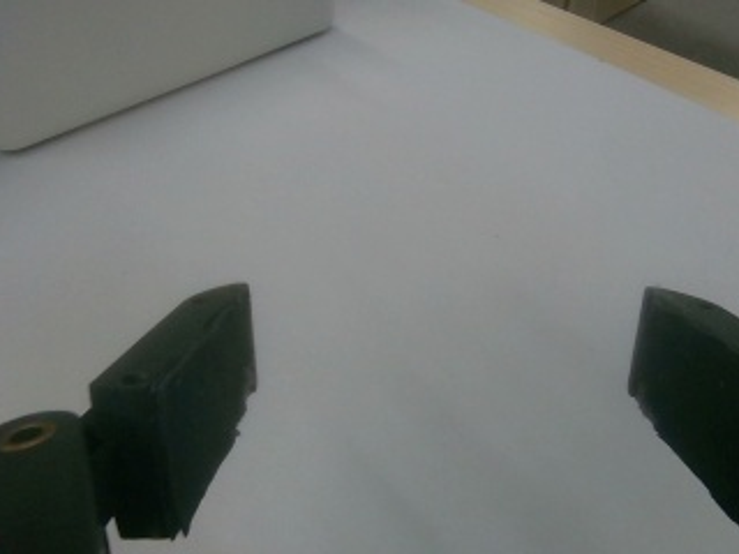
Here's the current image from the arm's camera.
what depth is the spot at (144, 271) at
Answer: 0.254 m
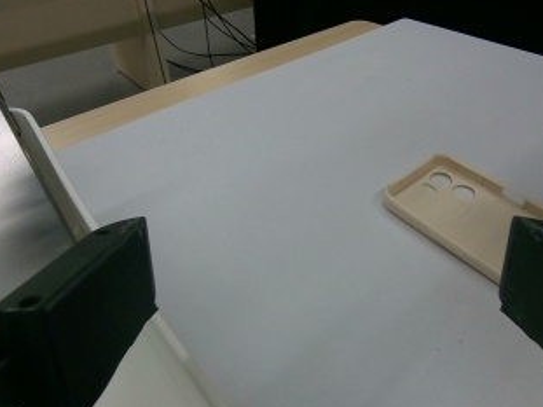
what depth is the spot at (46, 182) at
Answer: 0.235 m
